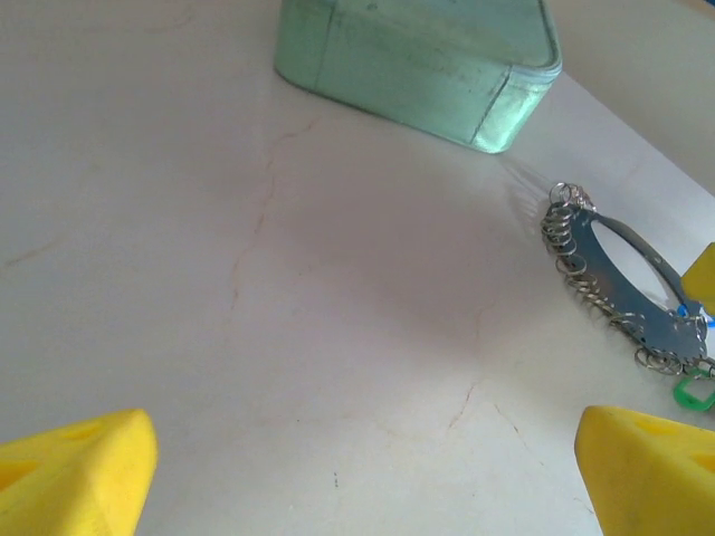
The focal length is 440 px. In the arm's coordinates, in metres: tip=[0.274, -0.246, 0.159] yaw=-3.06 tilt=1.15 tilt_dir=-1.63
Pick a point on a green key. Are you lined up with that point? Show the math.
Green key: pixel (693, 392)
Where the gripper would land if lowered vertically: (275, 530)
Offset right in the picture ≈ 0.294 m
Offset up in the picture ≈ 0.096 m
Picture right, in the arm's axes = (cos(yaw), sin(yaw)) = (cos(-3.06), sin(-3.06)) = (-0.997, -0.082)
Picture up, in the arm's axes = (-sin(yaw), cos(yaw)) = (0.082, -0.997)
Move = offset right * picture right + offset up * picture up = 0.294 * (-0.997, -0.082) + 0.096 * (0.082, -0.997) = (-0.285, -0.120) m
New position = tip + move = (0.274, -0.246) + (-0.285, -0.120) = (-0.011, -0.366) m
Length of the move = sqrt((-0.285)^2 + (-0.120)^2) = 0.309 m
Lined up (within 0.02 m)? 0.309 >= 0.02, so no
